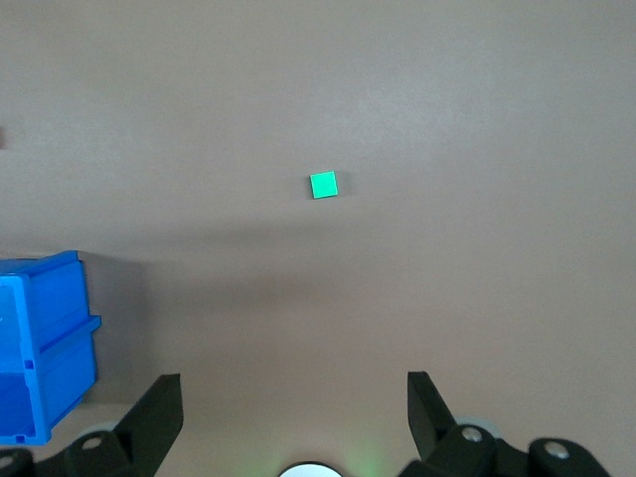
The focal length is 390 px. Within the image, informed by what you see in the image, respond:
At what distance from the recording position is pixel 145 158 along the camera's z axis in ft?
1.964

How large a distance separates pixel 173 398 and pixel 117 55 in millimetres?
597

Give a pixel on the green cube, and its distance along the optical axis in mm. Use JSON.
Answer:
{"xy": [323, 185], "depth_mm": 574}

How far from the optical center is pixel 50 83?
1.912ft

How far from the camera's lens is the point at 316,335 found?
2.113 feet

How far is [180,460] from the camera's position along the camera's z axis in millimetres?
710

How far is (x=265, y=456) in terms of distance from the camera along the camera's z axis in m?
0.699

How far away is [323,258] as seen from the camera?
2.024 feet

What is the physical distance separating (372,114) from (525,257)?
0.325m

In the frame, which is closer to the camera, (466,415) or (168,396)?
(168,396)

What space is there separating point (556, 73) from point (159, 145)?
0.594 meters

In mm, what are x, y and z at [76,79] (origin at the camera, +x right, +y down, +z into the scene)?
(-372, -244, 579)

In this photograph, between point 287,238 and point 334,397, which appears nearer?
point 287,238

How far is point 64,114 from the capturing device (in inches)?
23.29

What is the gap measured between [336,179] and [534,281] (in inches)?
13.87

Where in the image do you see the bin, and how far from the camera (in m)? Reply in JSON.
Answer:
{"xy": [45, 343], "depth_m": 0.549}

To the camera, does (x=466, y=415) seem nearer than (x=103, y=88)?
No

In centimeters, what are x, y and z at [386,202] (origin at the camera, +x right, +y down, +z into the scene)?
(10.1, -5.8, 59.3)

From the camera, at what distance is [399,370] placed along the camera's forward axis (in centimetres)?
64.9
